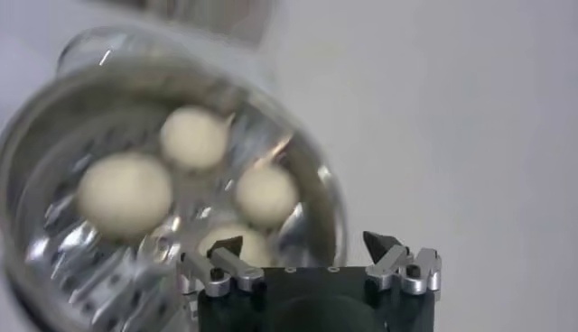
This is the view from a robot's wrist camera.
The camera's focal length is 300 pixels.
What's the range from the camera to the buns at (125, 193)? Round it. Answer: Looks like 25cm.
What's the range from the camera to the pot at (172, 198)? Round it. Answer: Looks like 30cm.
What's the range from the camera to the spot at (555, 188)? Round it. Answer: Looks like 36cm.
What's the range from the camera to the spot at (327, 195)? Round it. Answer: Looks like 34cm.
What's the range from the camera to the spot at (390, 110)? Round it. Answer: Looks like 54cm.
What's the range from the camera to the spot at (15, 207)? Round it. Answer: Looks like 22cm.
